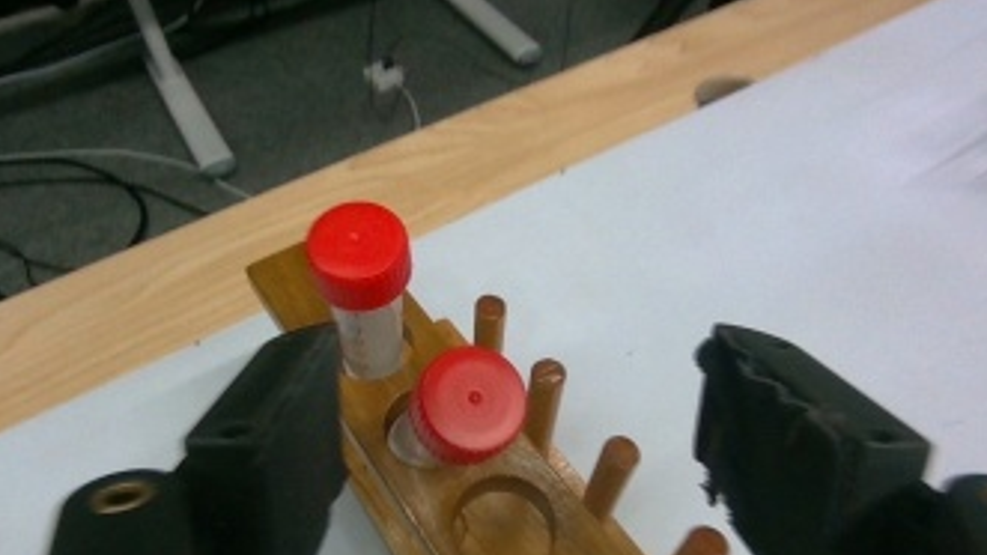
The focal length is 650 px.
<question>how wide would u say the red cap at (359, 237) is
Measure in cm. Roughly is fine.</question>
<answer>2 centimetres.</answer>
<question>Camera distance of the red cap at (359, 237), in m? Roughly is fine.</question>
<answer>0.13 metres.</answer>
